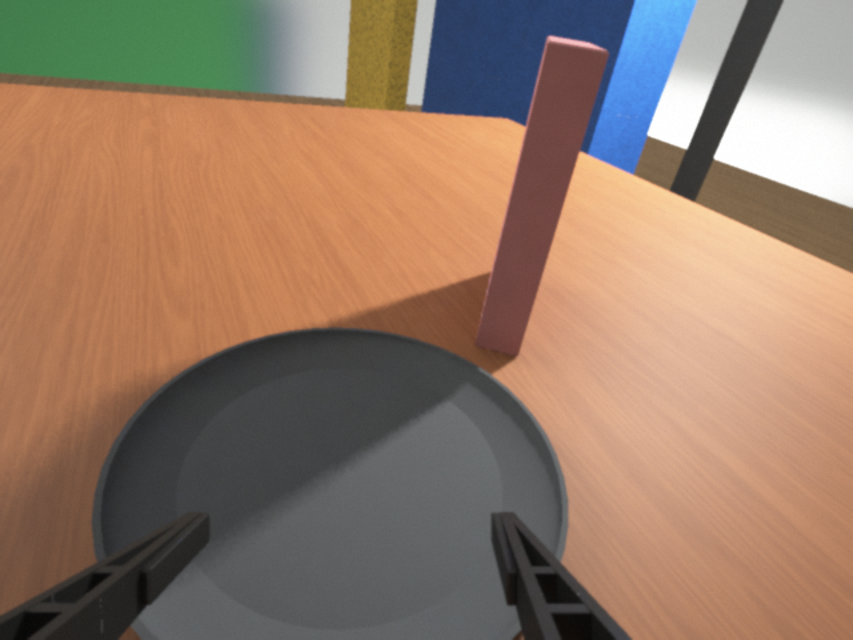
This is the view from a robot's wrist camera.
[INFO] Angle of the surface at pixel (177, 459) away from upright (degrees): 76
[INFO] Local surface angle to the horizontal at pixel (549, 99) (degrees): 90
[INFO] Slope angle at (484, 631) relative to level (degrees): 26
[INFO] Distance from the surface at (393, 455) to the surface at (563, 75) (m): 0.15
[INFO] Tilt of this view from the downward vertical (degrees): 58
